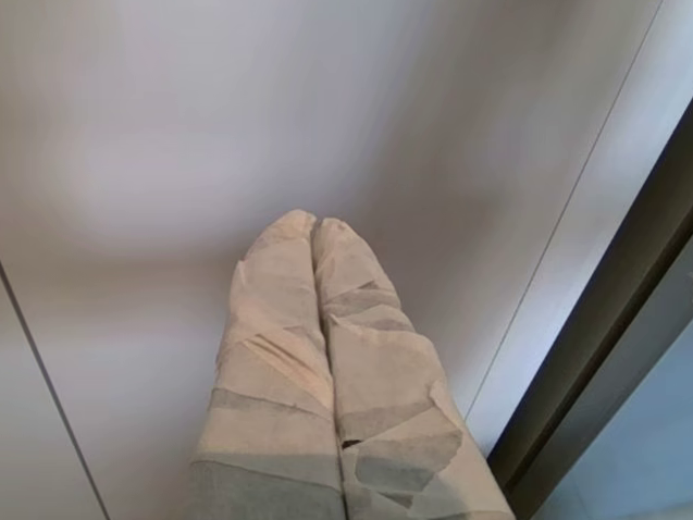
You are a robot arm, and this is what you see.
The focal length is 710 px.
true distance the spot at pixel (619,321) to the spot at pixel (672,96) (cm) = 27.1
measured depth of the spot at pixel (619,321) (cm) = 73.4
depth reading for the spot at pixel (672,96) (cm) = 53.3
